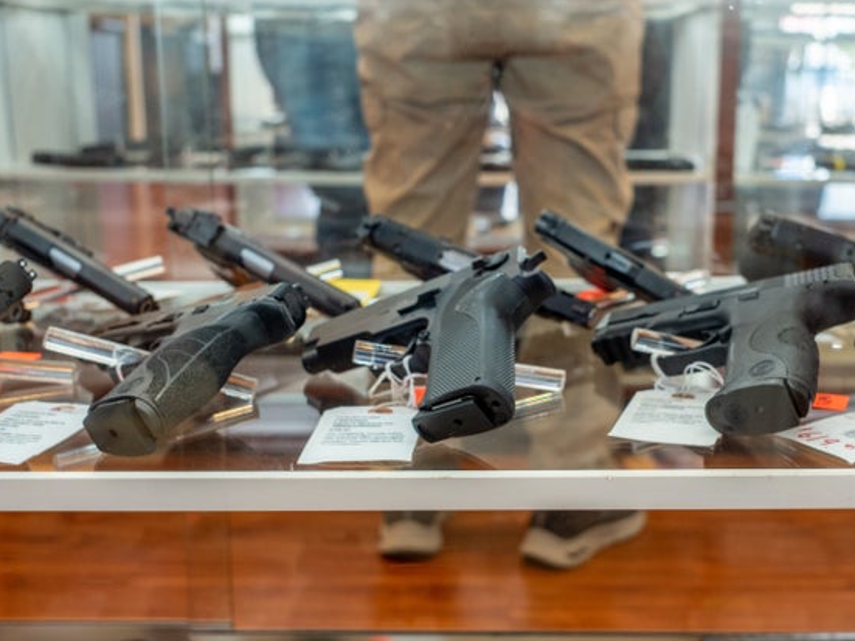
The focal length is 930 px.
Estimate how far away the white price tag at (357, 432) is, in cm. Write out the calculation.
Edges: (306, 441), (418, 438)
Actual size ≈ 8.0 cm
Size in pixels = sqrt((418 - 306)^2 + (441 - 438)^2) = 112 px
Depth = focal length * actual size / size in pixels = 930 * 8.0 / 112 = 66.4 cm
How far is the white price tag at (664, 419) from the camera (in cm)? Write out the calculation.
Edges: (612, 426), (720, 435)
Actual size ≈ 8.2 cm
Size in pixels = sqrt((720 - 612)^2 + (435 - 426)^2) = 108 px
Depth = focal length * actual size / size in pixels = 930 * 8.2 / 108 = 70.6 cm
